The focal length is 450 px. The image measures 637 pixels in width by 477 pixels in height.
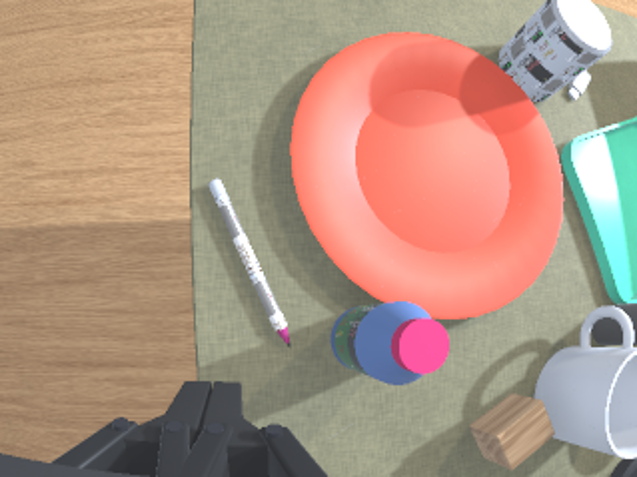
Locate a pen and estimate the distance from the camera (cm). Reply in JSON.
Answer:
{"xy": [250, 260], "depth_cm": 33.5}

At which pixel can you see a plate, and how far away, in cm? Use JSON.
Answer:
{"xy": [428, 174], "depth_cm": 38.3}

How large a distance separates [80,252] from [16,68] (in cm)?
60.7

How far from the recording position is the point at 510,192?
39.6 cm

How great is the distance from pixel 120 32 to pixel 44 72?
0.248 meters

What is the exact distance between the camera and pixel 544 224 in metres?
0.385

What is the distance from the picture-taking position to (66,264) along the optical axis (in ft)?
3.186

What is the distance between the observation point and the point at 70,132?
3.375 feet

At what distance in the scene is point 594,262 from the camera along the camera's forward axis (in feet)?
1.337

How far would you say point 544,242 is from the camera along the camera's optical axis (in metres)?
0.380

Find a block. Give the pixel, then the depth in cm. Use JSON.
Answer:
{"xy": [512, 430], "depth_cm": 31.0}

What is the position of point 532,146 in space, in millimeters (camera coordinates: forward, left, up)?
(401, -210, 89)

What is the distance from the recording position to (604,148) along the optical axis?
435mm

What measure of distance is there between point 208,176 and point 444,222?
20.2 centimetres

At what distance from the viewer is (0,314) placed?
2.998 feet

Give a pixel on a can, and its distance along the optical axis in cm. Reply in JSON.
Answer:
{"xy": [556, 44], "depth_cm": 34.0}

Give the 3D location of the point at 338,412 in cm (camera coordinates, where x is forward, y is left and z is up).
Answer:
(33.7, -1.7, -13.7)

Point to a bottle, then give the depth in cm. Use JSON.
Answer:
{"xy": [390, 342], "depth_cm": 24.5}

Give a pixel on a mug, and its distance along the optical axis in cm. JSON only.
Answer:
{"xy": [590, 386], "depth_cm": 30.3}
